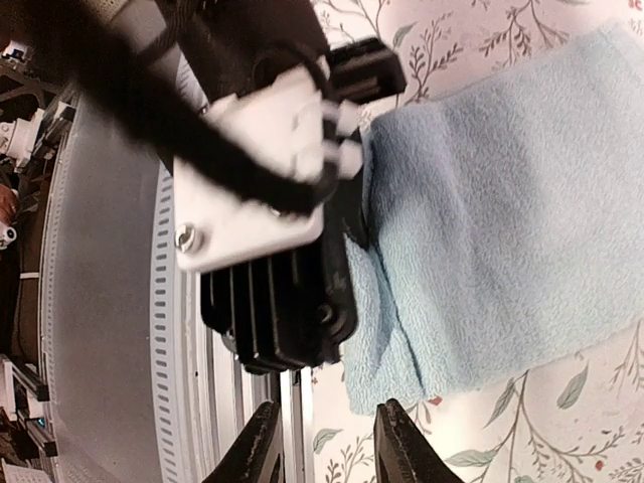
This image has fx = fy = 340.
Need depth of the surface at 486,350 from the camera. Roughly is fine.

roughly 16 cm

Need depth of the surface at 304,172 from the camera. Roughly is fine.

roughly 7 cm

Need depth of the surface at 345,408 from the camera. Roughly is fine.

roughly 19 cm

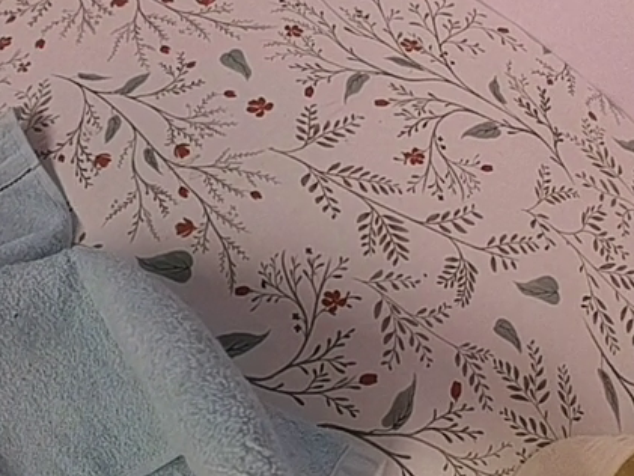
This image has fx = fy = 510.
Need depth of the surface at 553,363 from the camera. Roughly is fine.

roughly 28 cm

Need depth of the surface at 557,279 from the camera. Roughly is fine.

roughly 30 cm

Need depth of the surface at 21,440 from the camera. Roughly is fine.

roughly 22 cm

